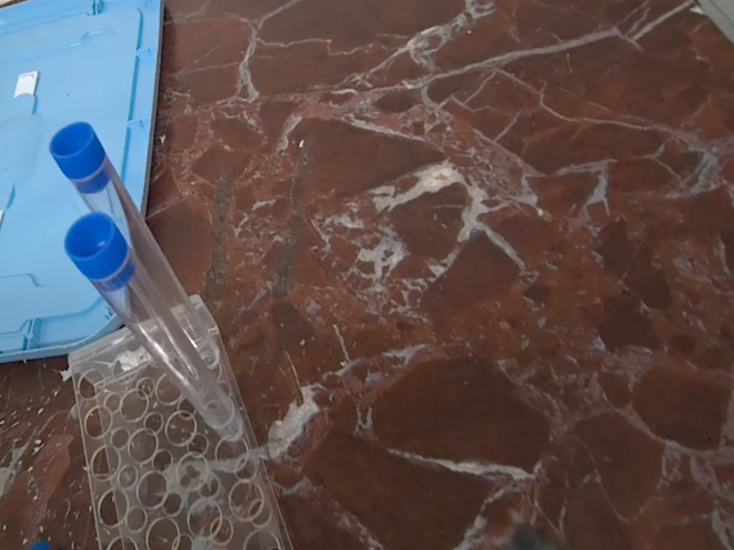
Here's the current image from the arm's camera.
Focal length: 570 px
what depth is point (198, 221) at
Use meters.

About 0.347 m from the camera.

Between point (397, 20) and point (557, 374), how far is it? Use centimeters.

Around 25.1 cm, point to point.

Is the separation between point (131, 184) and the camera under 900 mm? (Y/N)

Y

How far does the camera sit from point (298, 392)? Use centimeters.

It's about 29.4 cm away.

